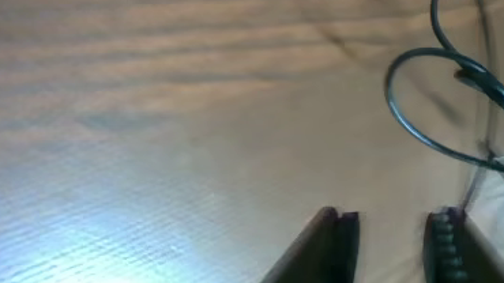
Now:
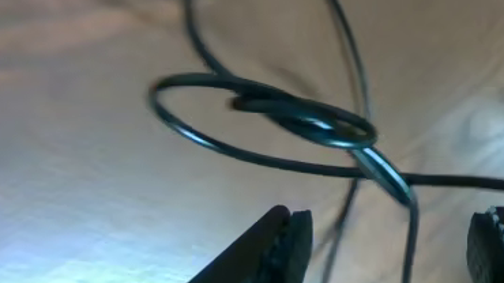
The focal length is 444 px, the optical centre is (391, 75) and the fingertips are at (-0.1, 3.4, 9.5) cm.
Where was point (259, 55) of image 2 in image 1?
[423, 87]
